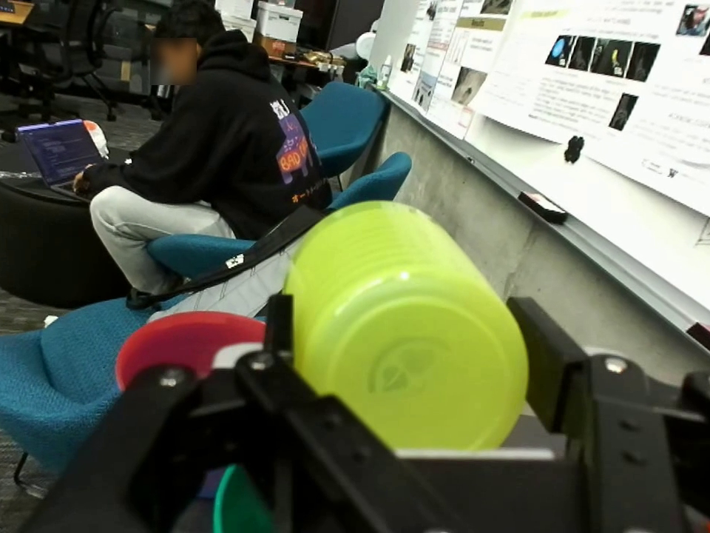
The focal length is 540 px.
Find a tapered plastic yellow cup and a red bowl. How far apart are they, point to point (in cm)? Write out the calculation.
Tapered plastic yellow cup: at (407, 334), depth ≈ 13.9 cm
Red bowl: at (180, 339), depth ≈ 34.8 cm
Gap across the image ≈ 11.0 cm
Depth gap = 34.8 - 13.9 = 20.9 cm
Total distance = √(gap across the image² + depth gap²) = √(11.0² + 20.9²) = 23.6 cm
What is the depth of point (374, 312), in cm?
13.7
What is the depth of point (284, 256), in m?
1.06
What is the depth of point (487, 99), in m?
1.58
